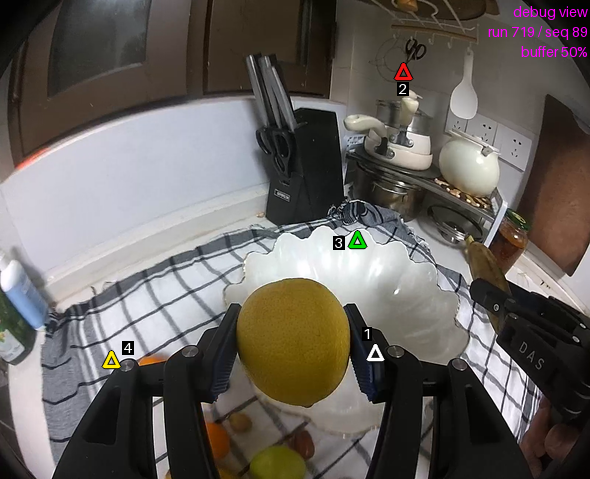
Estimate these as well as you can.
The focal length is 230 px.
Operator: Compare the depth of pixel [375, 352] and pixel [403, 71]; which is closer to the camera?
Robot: pixel [375, 352]
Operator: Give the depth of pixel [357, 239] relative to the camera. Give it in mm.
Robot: 339
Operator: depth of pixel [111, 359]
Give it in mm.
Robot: 203
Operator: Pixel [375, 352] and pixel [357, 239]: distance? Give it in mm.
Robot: 282
